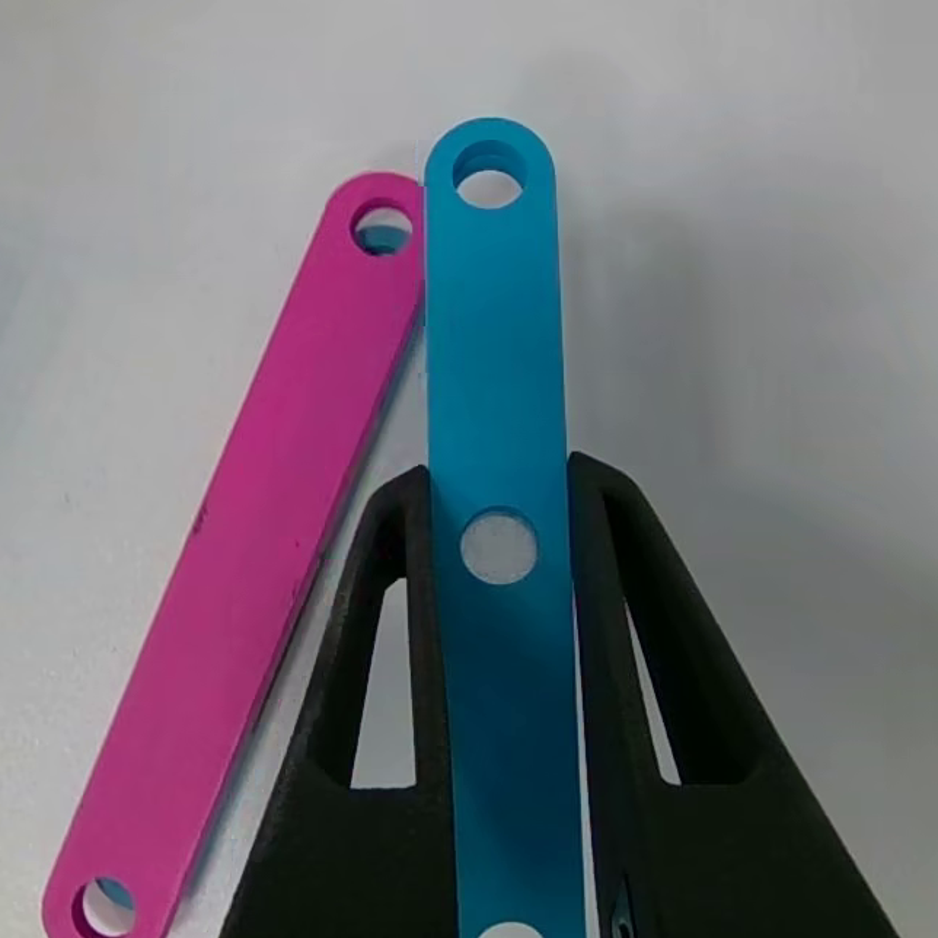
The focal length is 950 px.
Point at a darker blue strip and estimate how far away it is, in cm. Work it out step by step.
Pixel: (500, 439)
Opposite edges: (480, 118), (524, 921)
Size in pixels = √((524 - 480)² + (921 - 118)²) = 804 px
Real size ≈ 10.6 cm
Distance = focal length · real size / size in pixels = 950 · 10.6 / 804 = 12.5 cm
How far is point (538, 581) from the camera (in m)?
0.122
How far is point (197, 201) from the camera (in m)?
0.162
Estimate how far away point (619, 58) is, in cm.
16.0
